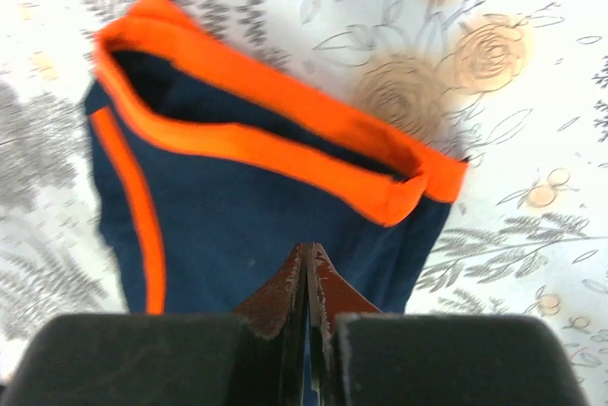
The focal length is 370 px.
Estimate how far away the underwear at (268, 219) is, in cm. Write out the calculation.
Physical span ≈ 20.7 cm
Edges: (88, 122), (408, 296)
Apparent span = √((408 - 88)² + (296 - 122)²) = 364 px
Depth = focal length × physical span / apparent span = 370 × 20.7 / 364 = 21.0 cm
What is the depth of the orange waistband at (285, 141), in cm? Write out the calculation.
Physical span ≈ 17.0 cm
Edges: (96, 37), (411, 210)
Apparent span = √((411 - 96)² + (210 - 37)²) = 359 px
Depth = focal length × physical span / apparent span = 370 × 17.0 / 359 = 17.5 cm
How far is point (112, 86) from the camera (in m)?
0.180
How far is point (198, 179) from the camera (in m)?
0.204
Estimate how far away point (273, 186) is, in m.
0.194
